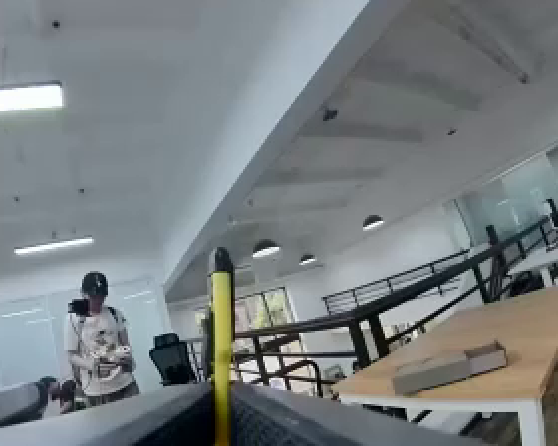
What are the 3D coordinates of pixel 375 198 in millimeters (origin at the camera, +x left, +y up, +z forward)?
(-2670, 687, 8281)

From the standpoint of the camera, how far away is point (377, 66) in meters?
3.83

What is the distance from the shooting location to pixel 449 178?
6670mm

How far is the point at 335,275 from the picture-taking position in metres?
9.17

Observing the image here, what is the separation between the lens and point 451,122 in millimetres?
6146

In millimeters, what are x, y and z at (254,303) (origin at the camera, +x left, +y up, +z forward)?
(678, -2306, 8366)

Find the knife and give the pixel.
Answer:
(222, 369)

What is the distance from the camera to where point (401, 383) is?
2.891ft

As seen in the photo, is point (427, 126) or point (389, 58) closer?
point (389, 58)

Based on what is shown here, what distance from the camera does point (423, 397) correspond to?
0.85 metres

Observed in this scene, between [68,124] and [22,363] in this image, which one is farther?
[22,363]

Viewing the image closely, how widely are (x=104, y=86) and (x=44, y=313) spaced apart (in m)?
4.08

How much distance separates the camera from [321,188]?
700.0cm

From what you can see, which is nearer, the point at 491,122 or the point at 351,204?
the point at 491,122

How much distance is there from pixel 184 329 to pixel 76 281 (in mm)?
3673

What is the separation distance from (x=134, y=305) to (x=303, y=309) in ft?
16.89

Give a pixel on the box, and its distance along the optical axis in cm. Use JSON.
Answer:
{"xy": [451, 369], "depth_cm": 83.3}

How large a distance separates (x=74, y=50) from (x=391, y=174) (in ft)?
24.23

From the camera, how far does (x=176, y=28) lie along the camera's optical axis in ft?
7.75
